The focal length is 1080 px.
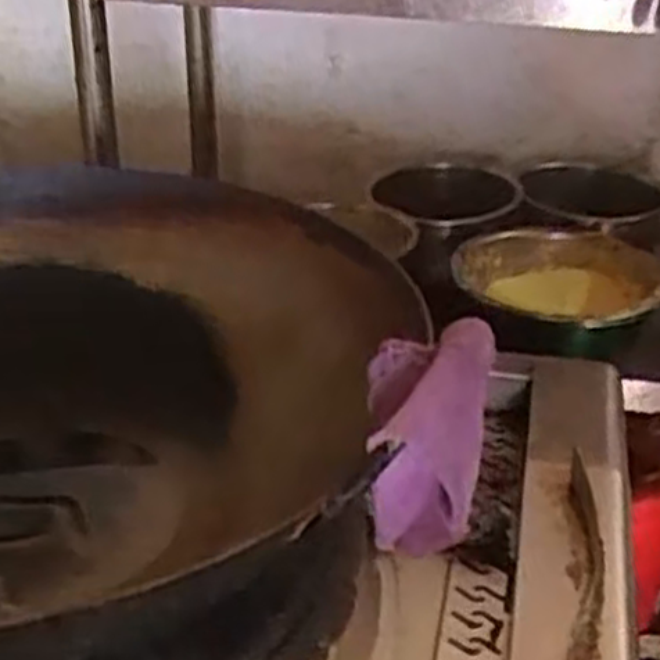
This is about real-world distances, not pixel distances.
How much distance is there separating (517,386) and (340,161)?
0.670 metres

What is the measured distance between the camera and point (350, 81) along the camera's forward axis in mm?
1392

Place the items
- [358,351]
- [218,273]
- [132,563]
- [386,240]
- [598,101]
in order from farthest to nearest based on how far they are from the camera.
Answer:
[598,101] → [386,240] → [218,273] → [358,351] → [132,563]

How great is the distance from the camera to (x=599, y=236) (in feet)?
4.132

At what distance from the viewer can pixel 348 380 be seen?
783 millimetres

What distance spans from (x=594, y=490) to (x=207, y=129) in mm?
905

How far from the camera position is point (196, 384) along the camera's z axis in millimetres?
844

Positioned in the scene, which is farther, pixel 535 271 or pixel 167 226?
pixel 535 271

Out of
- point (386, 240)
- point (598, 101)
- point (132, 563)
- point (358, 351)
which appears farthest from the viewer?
point (598, 101)

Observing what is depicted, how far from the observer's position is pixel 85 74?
1103 mm

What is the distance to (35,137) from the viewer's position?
1572 mm

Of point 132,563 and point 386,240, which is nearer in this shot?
point 132,563

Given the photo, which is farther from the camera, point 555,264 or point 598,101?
point 598,101

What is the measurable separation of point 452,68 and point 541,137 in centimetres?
20.1

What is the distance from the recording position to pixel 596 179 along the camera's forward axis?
1.362 metres

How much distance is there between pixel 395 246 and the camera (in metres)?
1.249

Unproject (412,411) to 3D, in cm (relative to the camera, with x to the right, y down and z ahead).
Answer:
(3.9, 3.8, 51.5)

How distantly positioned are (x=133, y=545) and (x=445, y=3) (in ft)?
1.858

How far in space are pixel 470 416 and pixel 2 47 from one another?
1.162 m

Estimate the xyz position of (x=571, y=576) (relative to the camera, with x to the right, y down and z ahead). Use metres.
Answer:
(0.162, 0.164, 0.727)

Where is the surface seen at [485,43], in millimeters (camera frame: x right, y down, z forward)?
(201, -370, 1368)

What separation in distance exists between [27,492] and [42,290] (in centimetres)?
18.2

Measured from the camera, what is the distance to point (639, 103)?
147.2 centimetres
